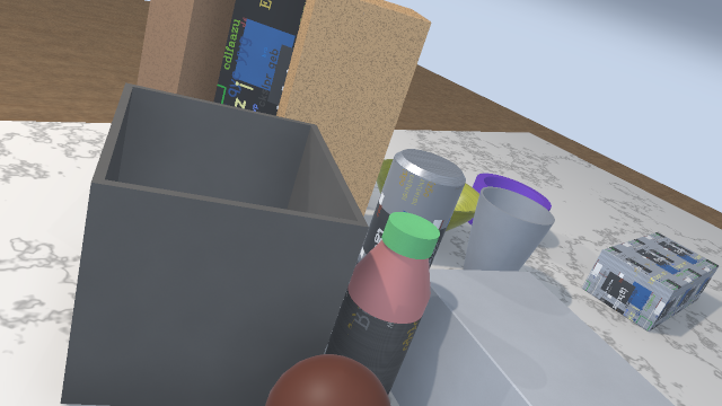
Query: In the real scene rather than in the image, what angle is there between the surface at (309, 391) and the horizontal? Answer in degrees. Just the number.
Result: 37
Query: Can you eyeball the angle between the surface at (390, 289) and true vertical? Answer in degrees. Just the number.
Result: 23
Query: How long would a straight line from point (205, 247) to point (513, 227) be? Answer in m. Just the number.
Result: 0.318
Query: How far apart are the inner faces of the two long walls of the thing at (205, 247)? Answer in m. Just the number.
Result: 0.120
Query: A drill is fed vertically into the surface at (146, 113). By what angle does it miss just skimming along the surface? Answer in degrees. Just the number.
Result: 0
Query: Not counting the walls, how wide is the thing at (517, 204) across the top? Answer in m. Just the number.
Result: 0.069
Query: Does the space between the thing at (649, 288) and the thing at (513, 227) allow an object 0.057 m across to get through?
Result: yes
